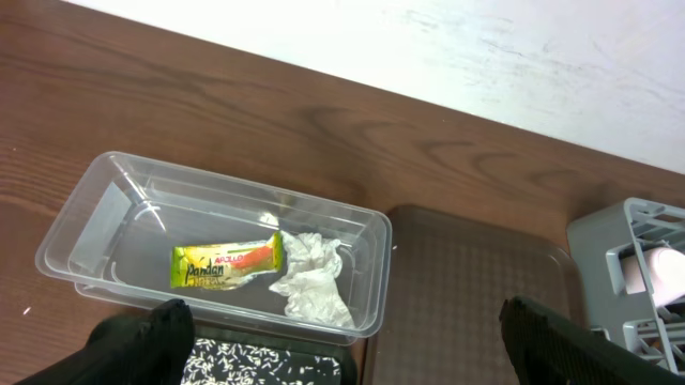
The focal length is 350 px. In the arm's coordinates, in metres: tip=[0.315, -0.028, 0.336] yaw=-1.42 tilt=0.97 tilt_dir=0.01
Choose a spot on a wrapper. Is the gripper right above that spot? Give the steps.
Wrapper: at (227, 265)
Where the gripper would land: (276, 364)
Error right in the image ≈ -0.071 m
Error up in the image ≈ 0.106 m
Image right, in the arm's axes = (cos(yaw), sin(yaw)) = (cos(-1.42), sin(-1.42)) = (0.150, -0.989)
Image up, in the arm's axes = (-sin(yaw), cos(yaw)) = (0.989, 0.150)
Move = error right × image right + error up × image up = -0.071 × (0.150, -0.989) + 0.106 × (0.989, 0.150) = (0.094, 0.086) m
New position = tip + move = (0.315, -0.028) + (0.094, 0.086) = (0.409, 0.058) m
Distance to move = √(0.094² + 0.086²) = 0.127 m
Lined up (within 0.02 m)? 0.127 ≥ 0.02, so no
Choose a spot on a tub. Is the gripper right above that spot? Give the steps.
Tub: at (81, 218)
Where the gripper would land: (276, 364)
Error right in the image ≈ -0.212 m
Error up in the image ≈ 0.124 m
Image right, in the arm's axes = (cos(yaw), sin(yaw)) = (cos(-1.42), sin(-1.42)) = (0.150, -0.989)
Image up, in the arm's axes = (-sin(yaw), cos(yaw)) = (0.989, 0.150)
Move = error right × image right + error up × image up = -0.212 × (0.150, -0.989) + 0.124 × (0.989, 0.150) = (0.091, 0.228) m
New position = tip + move = (0.315, -0.028) + (0.091, 0.228) = (0.406, 0.200) m
Distance to move = √(0.091² + 0.228²) = 0.245 m
Lined up (within 0.02 m)? 0.245 ≥ 0.02, so no
